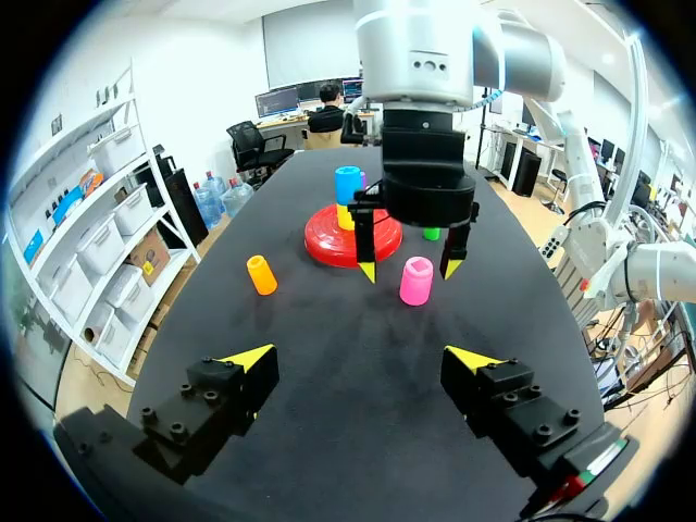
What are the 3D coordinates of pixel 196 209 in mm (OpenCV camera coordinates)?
(-1462, -509, 1640)

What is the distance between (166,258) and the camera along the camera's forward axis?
1261 mm

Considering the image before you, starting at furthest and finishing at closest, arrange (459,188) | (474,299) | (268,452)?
(474,299) → (268,452) → (459,188)

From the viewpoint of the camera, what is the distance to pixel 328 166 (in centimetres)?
69.6

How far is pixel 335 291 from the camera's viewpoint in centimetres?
31.8

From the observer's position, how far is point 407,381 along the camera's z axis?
0.22 meters

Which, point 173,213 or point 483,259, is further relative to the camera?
point 173,213

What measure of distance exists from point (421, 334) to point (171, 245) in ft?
6.83

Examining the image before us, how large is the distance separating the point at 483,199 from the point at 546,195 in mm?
3050

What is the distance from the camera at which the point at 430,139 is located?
0.15 metres

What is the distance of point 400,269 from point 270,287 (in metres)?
0.20

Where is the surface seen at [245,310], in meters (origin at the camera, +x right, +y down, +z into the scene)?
(-0.164, 0.064, 0.298)

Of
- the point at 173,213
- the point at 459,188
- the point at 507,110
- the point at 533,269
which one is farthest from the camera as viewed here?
the point at 507,110

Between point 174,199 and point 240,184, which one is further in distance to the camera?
point 240,184

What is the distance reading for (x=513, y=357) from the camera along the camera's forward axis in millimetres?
218

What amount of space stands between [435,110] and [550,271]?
1.207ft

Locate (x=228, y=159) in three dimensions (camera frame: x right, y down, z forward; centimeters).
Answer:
(-162.3, -133.2, 230.7)

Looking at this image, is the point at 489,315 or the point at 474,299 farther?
the point at 474,299

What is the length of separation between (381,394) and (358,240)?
0.17 metres

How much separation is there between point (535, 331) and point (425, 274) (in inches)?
7.30

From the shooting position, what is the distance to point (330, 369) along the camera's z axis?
0.23 meters

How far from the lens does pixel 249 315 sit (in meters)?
0.29

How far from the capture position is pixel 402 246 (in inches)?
15.04
